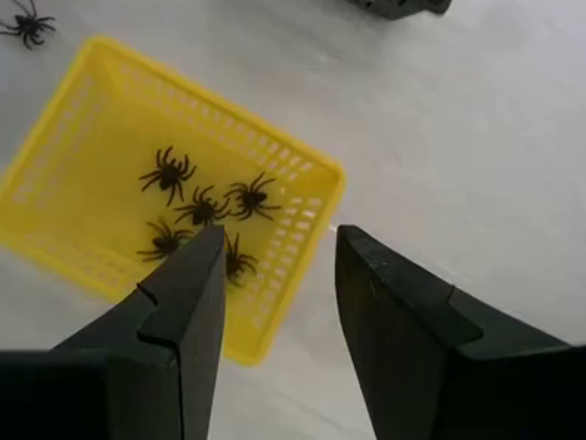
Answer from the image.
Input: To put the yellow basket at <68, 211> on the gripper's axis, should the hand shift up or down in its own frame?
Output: down
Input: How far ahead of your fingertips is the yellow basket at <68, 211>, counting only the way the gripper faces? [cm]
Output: 16.0 centimeters
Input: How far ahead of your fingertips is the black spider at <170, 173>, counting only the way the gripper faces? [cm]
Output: 17.8 centimeters
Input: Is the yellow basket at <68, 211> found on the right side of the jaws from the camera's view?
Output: no
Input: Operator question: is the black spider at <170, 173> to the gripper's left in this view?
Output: yes
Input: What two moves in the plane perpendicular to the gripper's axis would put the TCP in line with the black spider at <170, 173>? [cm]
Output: left 5.6 centimeters, down 4.7 centimeters
